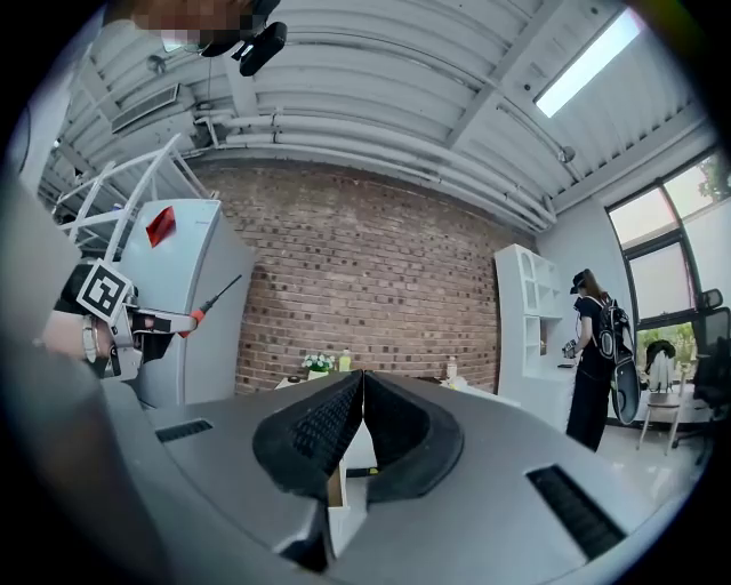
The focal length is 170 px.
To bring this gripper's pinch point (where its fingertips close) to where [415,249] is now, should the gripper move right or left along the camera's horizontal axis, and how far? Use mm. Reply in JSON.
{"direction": "right", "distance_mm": 408}

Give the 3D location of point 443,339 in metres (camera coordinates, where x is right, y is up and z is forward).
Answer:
(0.607, -0.396, 1.255)

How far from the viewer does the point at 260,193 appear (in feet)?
3.902

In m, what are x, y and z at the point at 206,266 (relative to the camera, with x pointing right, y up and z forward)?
(-0.622, 0.088, 0.527)

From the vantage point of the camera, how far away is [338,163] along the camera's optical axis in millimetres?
1401

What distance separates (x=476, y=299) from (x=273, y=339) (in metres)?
1.659

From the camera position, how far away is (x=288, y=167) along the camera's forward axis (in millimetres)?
1292

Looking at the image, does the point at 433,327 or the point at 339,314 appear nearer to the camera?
the point at 339,314

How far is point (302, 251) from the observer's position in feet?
3.829

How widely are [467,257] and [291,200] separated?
1.624m

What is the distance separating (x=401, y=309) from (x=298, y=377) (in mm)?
830

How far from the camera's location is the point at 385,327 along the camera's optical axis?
3.876 ft

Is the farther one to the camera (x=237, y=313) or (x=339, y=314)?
(x=339, y=314)

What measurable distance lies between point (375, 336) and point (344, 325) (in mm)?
225

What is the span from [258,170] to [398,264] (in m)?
1.500

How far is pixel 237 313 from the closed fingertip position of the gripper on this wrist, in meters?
1.056

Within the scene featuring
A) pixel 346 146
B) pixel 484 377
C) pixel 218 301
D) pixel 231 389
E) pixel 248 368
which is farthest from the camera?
pixel 484 377

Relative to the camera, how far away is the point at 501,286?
138.2cm

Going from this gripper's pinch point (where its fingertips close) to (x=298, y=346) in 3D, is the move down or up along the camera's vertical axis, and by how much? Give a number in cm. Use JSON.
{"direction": "down", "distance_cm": 31.6}

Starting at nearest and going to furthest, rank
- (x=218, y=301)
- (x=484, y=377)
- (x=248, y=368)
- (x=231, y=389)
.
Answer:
(x=218, y=301)
(x=231, y=389)
(x=248, y=368)
(x=484, y=377)

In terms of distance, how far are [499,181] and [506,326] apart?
54.21 inches

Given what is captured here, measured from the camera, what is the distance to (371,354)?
112.3 centimetres

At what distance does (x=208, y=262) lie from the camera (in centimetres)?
53.6

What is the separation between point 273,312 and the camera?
1.045 metres

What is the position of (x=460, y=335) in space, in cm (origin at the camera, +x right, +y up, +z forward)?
(78.2, -38.0, 129.7)

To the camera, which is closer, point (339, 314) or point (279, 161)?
point (339, 314)

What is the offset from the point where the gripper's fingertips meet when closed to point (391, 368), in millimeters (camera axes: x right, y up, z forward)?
(181, -497, 1023)
